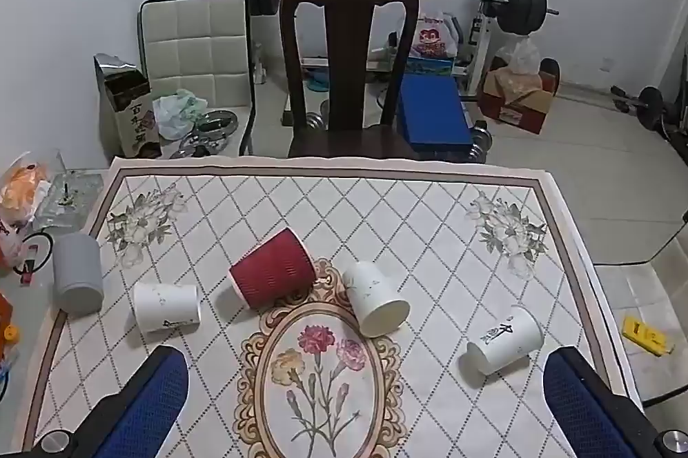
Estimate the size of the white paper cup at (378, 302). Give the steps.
True size ≈ 10.2 cm
Edges: (364, 262), (390, 332)
Apparent size = √((390 - 364)² + (332 - 262)²) = 75 px
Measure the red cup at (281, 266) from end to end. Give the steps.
True size ≈ 10.9 cm
Edges: (239, 295), (306, 251)
Apparent size = √((306 - 239)² + (295 - 251)²) = 80 px
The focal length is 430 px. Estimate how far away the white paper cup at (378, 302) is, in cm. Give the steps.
Distance = focal length × true size / apparent size = 430 × 10.2 / 75 = 58.5 cm
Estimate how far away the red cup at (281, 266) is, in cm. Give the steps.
Distance = focal length × true size / apparent size = 430 × 10.9 / 80 = 58.6 cm
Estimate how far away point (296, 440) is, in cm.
47.1
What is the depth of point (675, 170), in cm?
221.2
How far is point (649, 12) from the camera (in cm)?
212.9
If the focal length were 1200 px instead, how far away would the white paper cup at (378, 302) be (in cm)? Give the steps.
Distance = focal length × true size / apparent size = 1200 × 10.2 / 75 = 163.2 cm
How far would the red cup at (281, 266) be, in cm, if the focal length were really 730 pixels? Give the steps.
Distance = focal length × true size / apparent size = 730 × 10.9 / 80 = 99.5 cm
